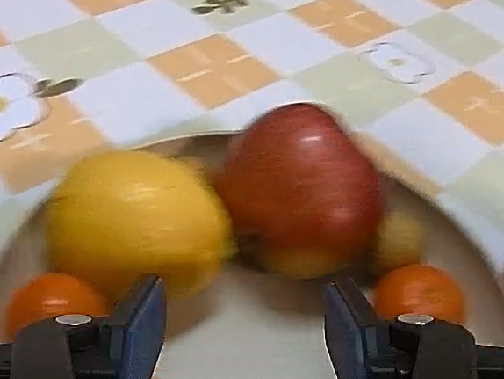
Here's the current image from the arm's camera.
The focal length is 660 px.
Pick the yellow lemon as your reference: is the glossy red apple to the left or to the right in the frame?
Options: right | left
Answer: right
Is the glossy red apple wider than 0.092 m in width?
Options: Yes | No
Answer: No
